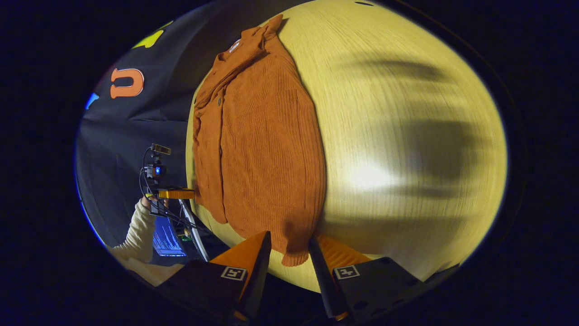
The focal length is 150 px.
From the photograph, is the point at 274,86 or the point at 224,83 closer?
the point at 274,86

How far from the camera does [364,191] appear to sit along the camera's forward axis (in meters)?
0.112

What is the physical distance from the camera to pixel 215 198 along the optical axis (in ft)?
0.933

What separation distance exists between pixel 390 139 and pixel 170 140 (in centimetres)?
111.5

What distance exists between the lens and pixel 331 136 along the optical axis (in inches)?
5.26

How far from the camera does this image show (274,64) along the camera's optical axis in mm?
170

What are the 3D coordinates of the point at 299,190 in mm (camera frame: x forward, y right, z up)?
(142, 9, -27)

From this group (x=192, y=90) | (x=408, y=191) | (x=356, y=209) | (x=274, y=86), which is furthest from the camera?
(x=192, y=90)

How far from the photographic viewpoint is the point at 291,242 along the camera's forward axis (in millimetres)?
132

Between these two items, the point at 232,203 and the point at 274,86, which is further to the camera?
the point at 232,203

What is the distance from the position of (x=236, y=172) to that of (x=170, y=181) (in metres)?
1.187

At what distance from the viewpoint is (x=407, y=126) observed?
85 millimetres

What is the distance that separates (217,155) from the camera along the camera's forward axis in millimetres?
263

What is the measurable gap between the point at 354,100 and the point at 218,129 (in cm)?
25.9

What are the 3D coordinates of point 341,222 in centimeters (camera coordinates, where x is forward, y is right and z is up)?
(12.4, 4.9, -6.1)

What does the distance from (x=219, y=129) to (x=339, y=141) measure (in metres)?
0.238

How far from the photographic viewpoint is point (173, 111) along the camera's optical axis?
686 millimetres
